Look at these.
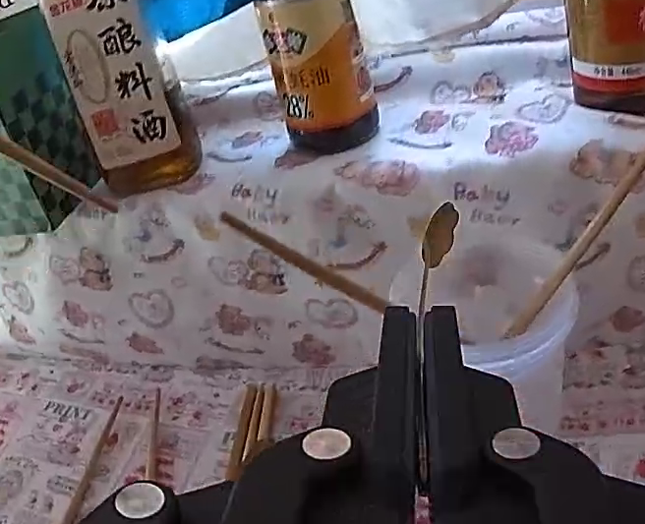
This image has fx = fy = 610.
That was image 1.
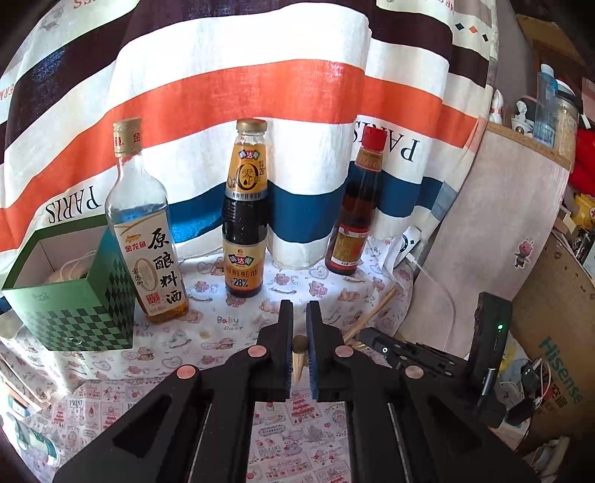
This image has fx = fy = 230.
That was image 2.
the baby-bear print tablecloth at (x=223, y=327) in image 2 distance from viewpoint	0.298 m
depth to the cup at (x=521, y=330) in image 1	0.269 m
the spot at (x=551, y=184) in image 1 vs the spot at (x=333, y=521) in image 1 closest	the spot at (x=333, y=521) in image 1
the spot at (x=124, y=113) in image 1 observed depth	0.359 m
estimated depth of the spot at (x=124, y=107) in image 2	0.147 m
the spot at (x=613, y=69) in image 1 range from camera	0.297 m
